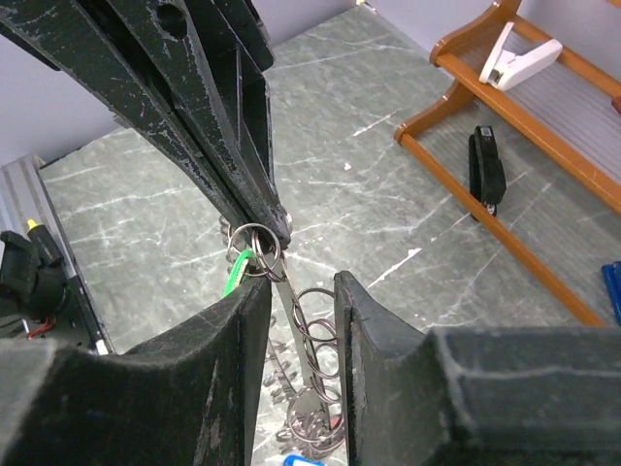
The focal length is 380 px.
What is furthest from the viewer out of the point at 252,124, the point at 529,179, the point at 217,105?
the point at 529,179

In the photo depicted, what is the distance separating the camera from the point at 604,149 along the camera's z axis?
43.5cm

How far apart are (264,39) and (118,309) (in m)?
0.498

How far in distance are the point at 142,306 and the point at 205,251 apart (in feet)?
0.380

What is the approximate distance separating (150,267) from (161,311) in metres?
0.072

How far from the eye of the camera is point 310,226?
582 millimetres

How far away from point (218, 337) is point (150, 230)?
570 mm

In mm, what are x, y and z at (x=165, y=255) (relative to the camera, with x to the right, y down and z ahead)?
(-230, 39, 575)

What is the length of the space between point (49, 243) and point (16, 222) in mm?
96

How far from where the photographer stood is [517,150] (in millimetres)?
619

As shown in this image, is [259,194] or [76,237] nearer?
[259,194]

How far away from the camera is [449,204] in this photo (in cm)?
58.5

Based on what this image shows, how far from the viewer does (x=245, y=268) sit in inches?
5.68

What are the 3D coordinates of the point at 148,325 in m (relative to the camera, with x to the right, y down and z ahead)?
(-0.235, 0.133, 0.529)

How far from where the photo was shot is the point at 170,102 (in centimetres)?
12.2

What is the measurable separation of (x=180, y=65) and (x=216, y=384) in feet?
0.302

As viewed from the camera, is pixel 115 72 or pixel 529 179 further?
pixel 529 179

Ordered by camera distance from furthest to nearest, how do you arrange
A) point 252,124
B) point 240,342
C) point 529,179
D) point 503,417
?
point 529,179 > point 252,124 > point 240,342 > point 503,417

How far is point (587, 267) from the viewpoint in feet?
1.731

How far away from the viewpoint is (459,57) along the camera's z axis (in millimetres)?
508

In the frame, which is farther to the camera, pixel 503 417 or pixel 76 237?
pixel 76 237

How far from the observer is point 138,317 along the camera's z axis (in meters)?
0.535

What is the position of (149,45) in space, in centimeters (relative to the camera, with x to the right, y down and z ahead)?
(-4.9, -5.4, 11.1)
